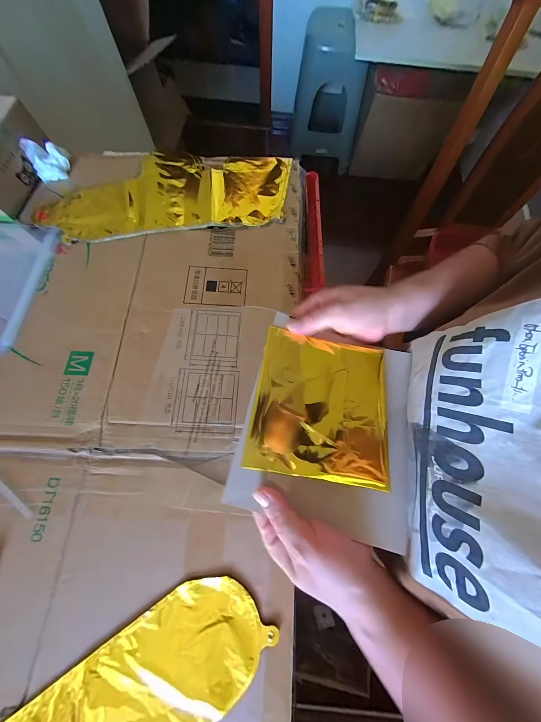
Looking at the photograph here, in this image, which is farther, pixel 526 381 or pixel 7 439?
pixel 7 439

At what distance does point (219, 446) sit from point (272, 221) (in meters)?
0.364

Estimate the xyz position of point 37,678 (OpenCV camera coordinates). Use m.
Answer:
(-0.223, 0.303, 0.228)

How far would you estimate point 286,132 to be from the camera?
1776 mm

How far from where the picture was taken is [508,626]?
128 millimetres

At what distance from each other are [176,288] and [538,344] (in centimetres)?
38.6

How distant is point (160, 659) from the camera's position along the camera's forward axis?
0.232 metres

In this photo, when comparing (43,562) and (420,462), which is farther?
(43,562)

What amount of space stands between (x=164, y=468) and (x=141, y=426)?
0.198ft

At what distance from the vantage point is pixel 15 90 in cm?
88.1

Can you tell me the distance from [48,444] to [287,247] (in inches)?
16.78

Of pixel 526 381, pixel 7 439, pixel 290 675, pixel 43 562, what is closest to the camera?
pixel 526 381

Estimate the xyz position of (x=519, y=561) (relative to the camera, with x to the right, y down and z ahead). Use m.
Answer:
(0.135, 0.109, 0.129)

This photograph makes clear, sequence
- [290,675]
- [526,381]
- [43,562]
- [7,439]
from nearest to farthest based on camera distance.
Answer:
[526,381]
[290,675]
[43,562]
[7,439]

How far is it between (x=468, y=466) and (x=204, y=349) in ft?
0.974

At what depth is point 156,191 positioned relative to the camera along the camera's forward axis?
416mm

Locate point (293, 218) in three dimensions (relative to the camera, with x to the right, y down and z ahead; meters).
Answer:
(0.039, -0.243, 0.408)

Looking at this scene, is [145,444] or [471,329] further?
[145,444]

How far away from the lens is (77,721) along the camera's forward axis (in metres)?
0.221

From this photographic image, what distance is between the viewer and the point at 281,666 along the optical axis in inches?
9.19

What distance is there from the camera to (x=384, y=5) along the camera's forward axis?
1147 millimetres

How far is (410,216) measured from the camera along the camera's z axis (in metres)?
1.321

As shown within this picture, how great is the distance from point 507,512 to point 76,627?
1.275 ft
